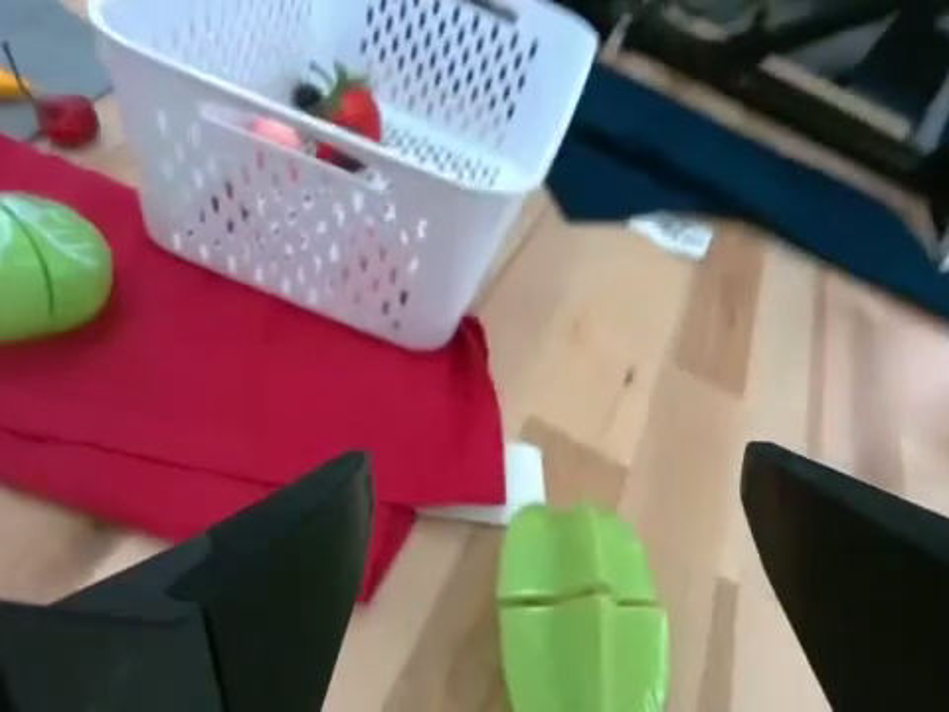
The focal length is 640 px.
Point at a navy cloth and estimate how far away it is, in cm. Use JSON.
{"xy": [651, 159], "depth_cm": 41.2}
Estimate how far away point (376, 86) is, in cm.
36.0
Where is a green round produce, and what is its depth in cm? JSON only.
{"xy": [4, 258], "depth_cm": 18.1}
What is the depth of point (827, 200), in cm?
46.5
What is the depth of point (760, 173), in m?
0.455
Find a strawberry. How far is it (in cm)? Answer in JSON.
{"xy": [346, 107], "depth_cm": 31.0}
